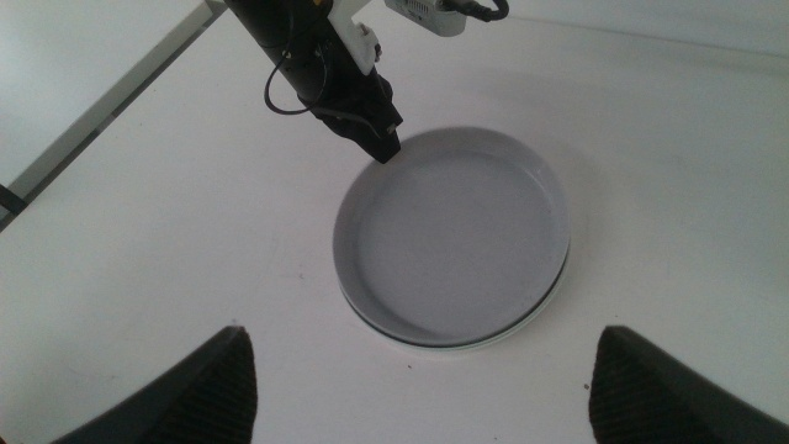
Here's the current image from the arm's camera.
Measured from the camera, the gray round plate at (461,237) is 455 millimeters away.
